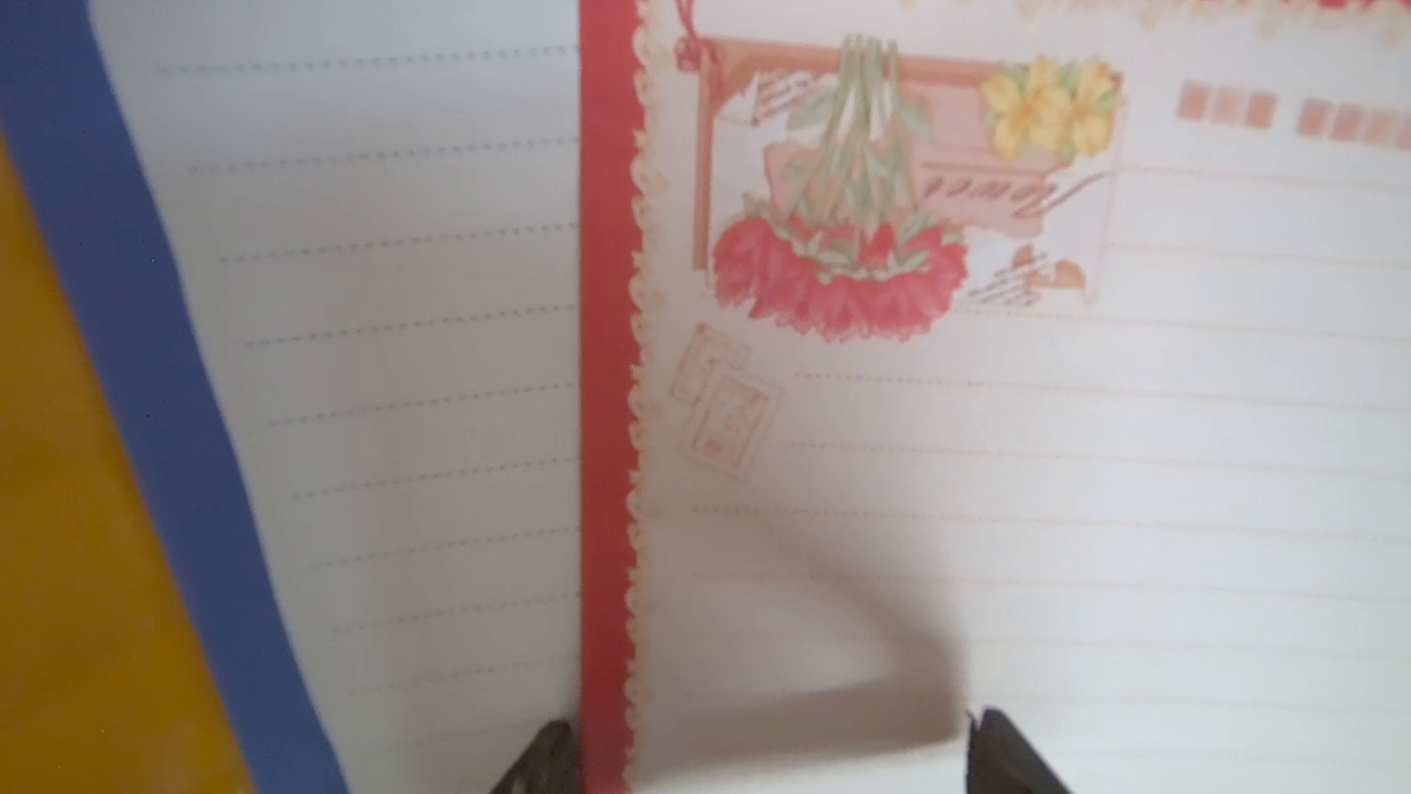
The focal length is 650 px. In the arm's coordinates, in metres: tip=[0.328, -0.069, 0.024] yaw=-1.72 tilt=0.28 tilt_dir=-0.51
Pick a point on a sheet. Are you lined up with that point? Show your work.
Sheet: pixel (1157, 306)
Going straight down, the gripper lands at: (773, 726)
Offset right in the picture ≈ 0.051 m
Offset up in the picture ≈ 0.059 m
Picture right, in the arm's axes = (cos(yaw), sin(yaw)) = (cos(-1.72), sin(-1.72)) = (-0.149, -0.989)
Picture up, in the arm's axes = (-sin(yaw), cos(yaw)) = (0.989, -0.149)
Move = offset right × picture right + offset up × picture up = 0.051 × (-0.149, -0.989) + 0.059 × (0.989, -0.149) = (0.051, -0.059) m
Goal = tip + move = (0.328, -0.069) + (0.051, -0.059) = (0.379, -0.128) m
Distance to move = √(0.051² + (-0.059)²) = 0.078 m
Lined up (within 0.02 m)? 0.078 ≥ 0.02, so no
